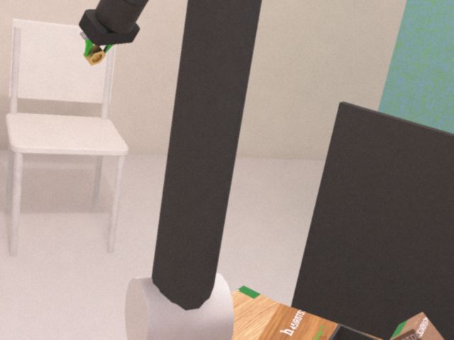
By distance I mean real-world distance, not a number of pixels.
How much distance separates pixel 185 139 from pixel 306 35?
11.110 feet

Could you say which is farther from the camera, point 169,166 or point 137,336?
point 137,336

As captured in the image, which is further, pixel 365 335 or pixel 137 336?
pixel 365 335

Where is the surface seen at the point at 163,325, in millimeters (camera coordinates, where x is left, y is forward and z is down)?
(64, 608, 156)

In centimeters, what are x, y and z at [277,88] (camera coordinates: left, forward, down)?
(-32.4, 387.9, -52.3)

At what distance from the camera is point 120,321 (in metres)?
2.082

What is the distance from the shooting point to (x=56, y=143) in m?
2.290

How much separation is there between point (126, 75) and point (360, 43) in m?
1.559

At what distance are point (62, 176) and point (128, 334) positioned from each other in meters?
2.626

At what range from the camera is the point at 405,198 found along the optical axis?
114.2cm

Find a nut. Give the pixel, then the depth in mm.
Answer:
(95,55), 1048 mm

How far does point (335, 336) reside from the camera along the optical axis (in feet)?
2.719

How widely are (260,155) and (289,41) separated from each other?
0.764 meters

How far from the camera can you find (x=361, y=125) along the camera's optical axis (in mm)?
1162

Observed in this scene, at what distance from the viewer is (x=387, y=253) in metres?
1.183

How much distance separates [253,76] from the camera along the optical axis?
12.415 ft

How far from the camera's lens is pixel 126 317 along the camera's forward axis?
673 millimetres

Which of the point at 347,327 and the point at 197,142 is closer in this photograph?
the point at 197,142
